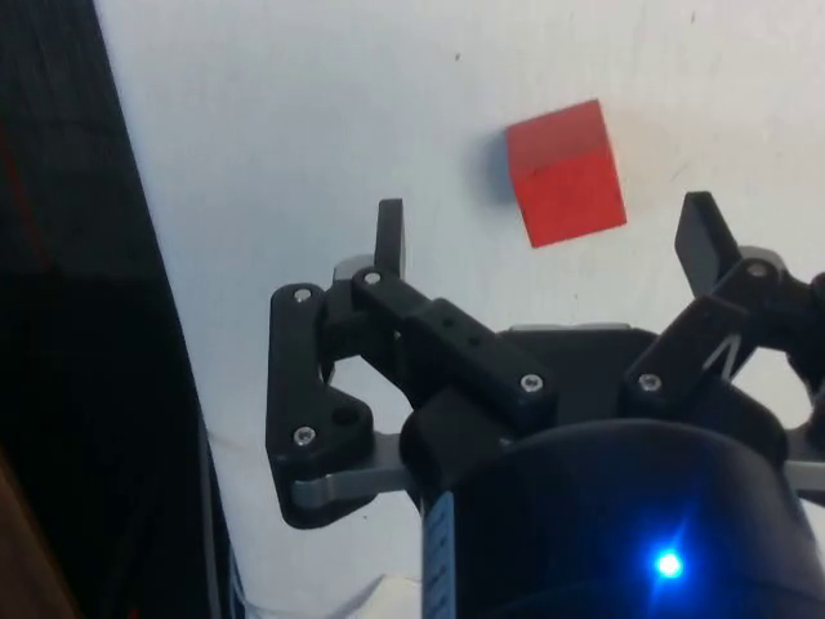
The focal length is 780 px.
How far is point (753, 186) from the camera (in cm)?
43.7
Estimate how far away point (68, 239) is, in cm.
149.8
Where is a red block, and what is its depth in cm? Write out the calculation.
Pixel: (566, 173)
Opposite edges: (547, 114), (580, 236)
Size in pixels = sqrt((580 - 547)**2 + (236 - 114)**2) = 126 px
Real size ~ 6.6 cm
Distance = focal length * real size / size in pixels = 780 * 6.6 / 126 = 40.9 cm
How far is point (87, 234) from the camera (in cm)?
148.8
